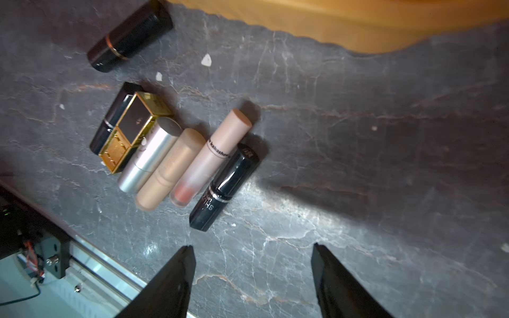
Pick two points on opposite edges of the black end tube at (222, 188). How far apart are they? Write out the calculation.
Actual size ≈ 2.0 cm
Edge pixels: (211, 181), (233, 196)
Size in the image = √((233 - 211)² + (196 - 181)²) = 27 px
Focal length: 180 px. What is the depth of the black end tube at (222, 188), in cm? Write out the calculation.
Depth = focal length × actual size / size in the image = 180 × 2.0 / 27 = 13.3 cm
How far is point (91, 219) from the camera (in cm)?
22.3
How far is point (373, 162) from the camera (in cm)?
11.6
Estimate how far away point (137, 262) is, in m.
0.209
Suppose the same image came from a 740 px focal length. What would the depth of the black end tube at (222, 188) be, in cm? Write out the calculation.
Depth = focal length × actual size / size in the image = 740 × 2.0 / 27 = 54.8 cm
